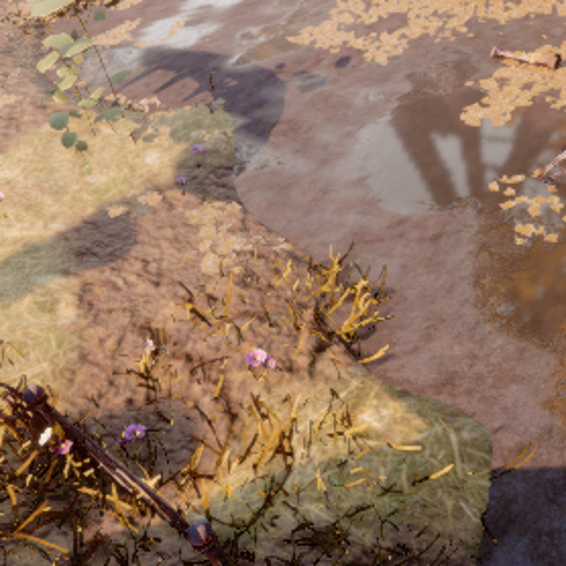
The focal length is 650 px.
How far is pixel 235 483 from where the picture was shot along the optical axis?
17.0 feet

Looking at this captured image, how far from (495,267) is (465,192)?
4.68 ft

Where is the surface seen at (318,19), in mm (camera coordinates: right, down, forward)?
(751, -5245, 12992)

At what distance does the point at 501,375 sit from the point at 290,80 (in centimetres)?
720

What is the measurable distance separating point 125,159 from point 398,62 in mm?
4770

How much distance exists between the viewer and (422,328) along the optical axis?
6540mm

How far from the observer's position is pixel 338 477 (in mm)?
5053

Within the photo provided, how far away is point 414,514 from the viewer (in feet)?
16.0

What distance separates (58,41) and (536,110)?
6.76 meters

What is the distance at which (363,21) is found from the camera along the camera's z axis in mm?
12429

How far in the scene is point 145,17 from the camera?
15360 millimetres

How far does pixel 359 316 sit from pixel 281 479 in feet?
7.54

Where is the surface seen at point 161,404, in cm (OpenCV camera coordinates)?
(-118, 120, 654)

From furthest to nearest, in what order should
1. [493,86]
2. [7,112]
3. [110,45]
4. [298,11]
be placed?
1. [110,45]
2. [298,11]
3. [7,112]
4. [493,86]

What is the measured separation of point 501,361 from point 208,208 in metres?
4.51

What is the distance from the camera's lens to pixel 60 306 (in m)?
7.62

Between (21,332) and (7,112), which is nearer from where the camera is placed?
(21,332)

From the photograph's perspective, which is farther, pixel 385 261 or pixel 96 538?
pixel 385 261

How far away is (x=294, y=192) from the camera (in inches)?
348

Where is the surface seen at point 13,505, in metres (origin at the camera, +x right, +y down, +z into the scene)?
(-2.03, 1.69, 5.09)

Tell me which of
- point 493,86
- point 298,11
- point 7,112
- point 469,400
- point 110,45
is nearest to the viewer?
point 469,400

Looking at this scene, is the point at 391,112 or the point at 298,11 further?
the point at 298,11

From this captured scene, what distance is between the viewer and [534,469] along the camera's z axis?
517cm
